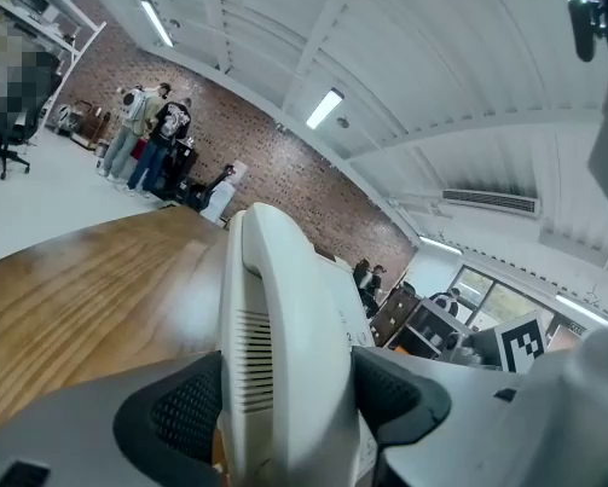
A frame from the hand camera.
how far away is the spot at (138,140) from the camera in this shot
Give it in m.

Roughly 2.12 m.

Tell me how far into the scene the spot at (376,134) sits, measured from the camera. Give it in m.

Roughly 2.68 m.

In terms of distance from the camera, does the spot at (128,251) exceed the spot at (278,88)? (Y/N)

N.

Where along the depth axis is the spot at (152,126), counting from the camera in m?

Roughly 1.93 m.

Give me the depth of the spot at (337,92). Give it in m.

Roughly 1.81 m.

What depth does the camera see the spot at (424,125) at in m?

Roughly 1.88 m.

